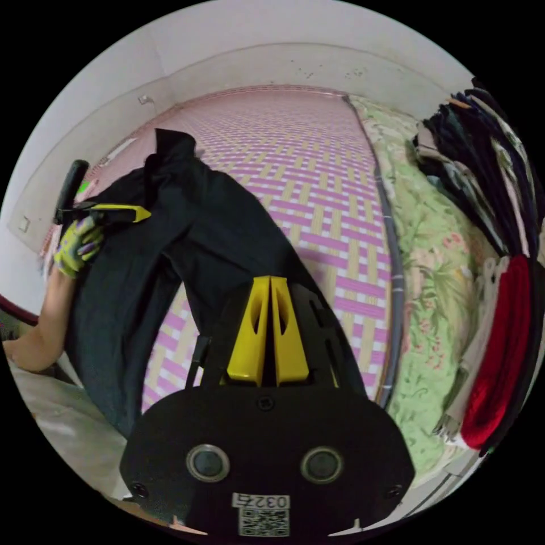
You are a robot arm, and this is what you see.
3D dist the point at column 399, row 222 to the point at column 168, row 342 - 39.6 centimeters.
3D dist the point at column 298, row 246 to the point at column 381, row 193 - 20.4 centimeters.
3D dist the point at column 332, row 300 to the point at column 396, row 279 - 9.8 centimeters.
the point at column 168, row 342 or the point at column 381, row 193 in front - The point at column 168, row 342.
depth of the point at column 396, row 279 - 17.7 centimeters.
